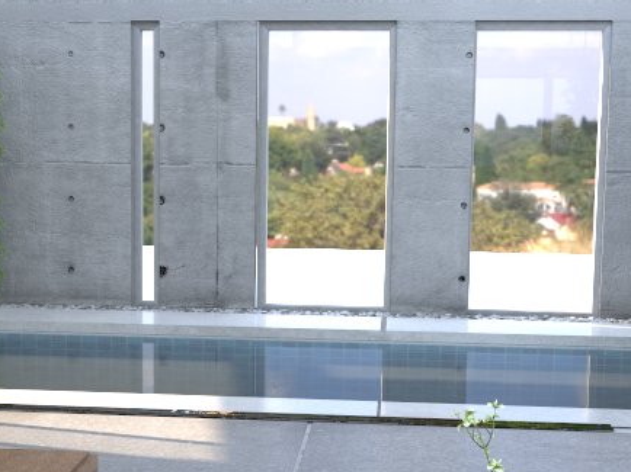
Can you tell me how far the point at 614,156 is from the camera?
10.9m

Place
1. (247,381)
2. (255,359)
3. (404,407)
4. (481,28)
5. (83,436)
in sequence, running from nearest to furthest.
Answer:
(83,436) → (404,407) → (247,381) → (255,359) → (481,28)

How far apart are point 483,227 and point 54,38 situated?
4040mm

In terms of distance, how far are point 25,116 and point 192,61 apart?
155 cm

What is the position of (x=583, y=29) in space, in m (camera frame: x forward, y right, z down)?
(10.91, 2.21, -1.70)

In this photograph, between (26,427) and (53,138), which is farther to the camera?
(53,138)

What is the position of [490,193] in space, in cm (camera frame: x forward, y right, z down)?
(1110, 148, -35)

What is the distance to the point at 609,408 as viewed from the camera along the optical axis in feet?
25.5

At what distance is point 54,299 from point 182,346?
6.90ft

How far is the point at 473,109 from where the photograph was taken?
11011mm

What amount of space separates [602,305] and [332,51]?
3149mm

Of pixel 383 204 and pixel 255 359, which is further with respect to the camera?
pixel 383 204

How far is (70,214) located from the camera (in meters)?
11.3

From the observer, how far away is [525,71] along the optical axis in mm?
11004

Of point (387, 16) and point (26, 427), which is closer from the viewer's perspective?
point (26, 427)

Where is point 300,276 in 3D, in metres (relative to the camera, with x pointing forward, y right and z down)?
(11.26, -0.14, 0.36)

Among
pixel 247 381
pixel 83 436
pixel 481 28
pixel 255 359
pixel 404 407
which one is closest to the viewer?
pixel 83 436

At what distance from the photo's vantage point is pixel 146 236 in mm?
11324

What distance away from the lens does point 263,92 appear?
11.1 m

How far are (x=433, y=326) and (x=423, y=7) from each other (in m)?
2.68

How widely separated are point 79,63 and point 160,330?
8.35 feet

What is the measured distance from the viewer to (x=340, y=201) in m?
11.2

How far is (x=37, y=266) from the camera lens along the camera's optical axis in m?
11.3
